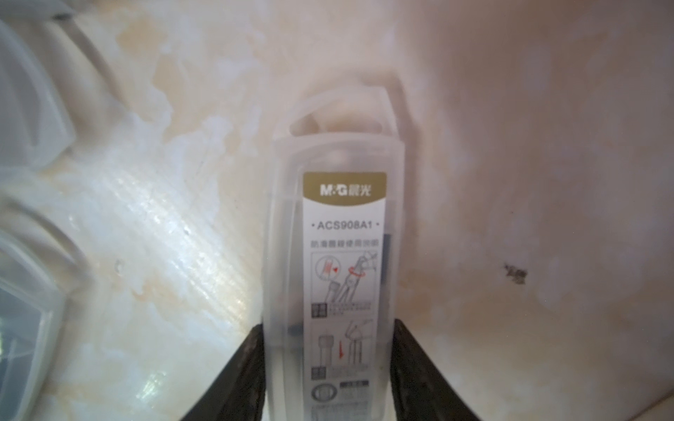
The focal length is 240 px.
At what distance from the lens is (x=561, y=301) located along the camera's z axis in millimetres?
105

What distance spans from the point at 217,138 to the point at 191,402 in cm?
10.4

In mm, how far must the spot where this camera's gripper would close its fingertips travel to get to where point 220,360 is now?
46

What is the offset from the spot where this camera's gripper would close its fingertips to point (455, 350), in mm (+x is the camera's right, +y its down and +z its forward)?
(56, 11, 11)

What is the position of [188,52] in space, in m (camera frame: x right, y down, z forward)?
(-0.044, -0.045, 0.075)

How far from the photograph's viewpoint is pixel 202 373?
98 millimetres

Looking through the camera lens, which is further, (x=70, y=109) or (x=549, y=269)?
(x=549, y=269)

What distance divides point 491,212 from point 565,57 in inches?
2.25

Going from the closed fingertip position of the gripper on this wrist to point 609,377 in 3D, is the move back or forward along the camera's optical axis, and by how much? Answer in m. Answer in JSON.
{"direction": "forward", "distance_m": 0.021}

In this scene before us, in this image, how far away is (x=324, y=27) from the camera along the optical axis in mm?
77

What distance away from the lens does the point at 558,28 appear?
3.26 inches

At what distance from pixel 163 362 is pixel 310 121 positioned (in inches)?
4.20

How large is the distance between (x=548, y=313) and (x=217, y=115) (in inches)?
6.18

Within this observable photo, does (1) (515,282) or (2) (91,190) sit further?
(1) (515,282)

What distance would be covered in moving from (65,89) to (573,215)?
188 millimetres

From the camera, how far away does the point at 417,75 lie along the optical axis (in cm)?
8.2

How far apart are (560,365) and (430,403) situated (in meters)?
0.10

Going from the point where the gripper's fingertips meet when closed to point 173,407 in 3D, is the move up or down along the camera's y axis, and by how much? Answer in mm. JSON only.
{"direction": "down", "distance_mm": 30}

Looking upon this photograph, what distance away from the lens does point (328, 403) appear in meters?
0.08

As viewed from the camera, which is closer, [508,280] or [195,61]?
[195,61]

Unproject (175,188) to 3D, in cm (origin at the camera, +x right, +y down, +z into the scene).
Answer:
(-5.4, -0.5, 8.2)

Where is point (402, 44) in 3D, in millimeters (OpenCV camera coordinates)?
(25, -50, 80)

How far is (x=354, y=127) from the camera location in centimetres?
8.4

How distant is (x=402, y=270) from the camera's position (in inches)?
3.79

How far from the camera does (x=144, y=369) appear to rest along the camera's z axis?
9.5 cm
